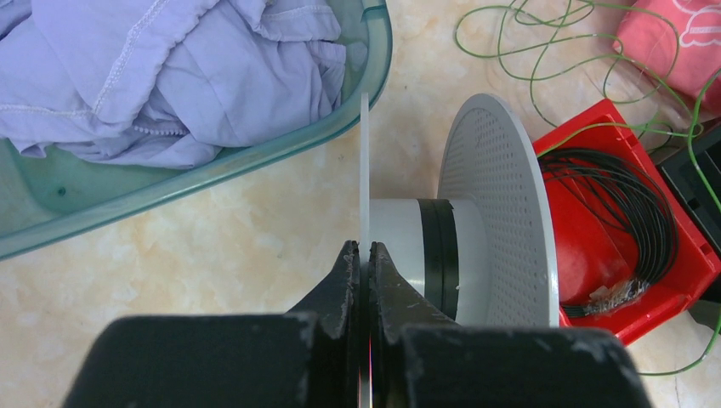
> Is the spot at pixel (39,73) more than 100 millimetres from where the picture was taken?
Yes.
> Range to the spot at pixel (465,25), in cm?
Approximately 34 centimetres.
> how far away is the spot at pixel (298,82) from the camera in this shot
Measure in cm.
I'd estimate 29 centimetres.
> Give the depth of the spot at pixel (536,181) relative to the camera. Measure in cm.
Roughly 13 centimetres from the viewpoint.
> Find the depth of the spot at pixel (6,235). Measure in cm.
Roughly 23 centimetres.
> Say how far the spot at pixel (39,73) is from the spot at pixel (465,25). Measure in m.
Around 0.34 metres, point to point.
